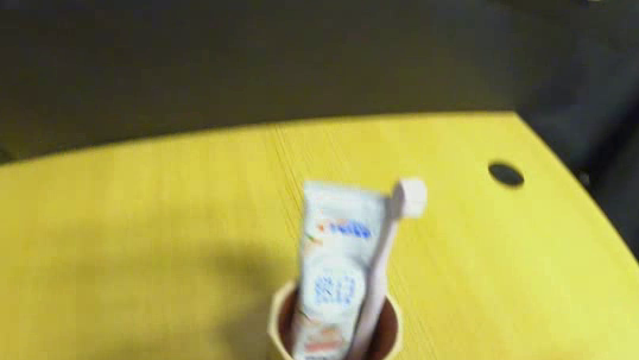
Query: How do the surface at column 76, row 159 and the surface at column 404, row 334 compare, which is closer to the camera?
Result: the surface at column 404, row 334
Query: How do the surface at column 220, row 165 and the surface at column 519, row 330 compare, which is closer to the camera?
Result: the surface at column 519, row 330
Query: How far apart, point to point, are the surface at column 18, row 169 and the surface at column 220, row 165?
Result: 25.9 centimetres
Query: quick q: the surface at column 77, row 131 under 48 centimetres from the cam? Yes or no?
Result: yes
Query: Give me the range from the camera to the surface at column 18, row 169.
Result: 35.5 centimetres
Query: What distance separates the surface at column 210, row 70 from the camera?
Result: 32.7 centimetres
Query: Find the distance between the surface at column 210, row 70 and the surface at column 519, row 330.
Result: 37.4 centimetres
